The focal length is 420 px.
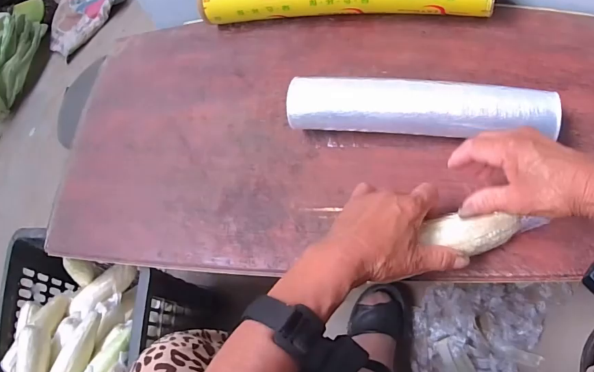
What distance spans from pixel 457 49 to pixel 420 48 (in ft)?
0.16

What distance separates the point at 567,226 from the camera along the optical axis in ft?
1.23

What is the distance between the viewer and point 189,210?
51.8 centimetres

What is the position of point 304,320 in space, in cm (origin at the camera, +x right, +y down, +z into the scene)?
(0.3, 9.4, 28.8)

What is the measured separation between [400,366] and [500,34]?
1.711 feet

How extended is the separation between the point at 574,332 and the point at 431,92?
480mm

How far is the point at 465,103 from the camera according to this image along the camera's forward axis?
40.8 cm

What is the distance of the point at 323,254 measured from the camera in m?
0.33

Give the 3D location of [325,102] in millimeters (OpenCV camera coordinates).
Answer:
(29, -90, 452)

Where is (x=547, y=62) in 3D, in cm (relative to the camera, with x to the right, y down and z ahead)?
(31.7, -17.1, 46.3)

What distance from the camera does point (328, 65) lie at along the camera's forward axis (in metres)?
0.55

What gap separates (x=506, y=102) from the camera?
0.39 m

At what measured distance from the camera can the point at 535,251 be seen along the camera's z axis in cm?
37.7

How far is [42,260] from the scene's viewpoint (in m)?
0.65

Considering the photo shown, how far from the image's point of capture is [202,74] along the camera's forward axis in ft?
1.98
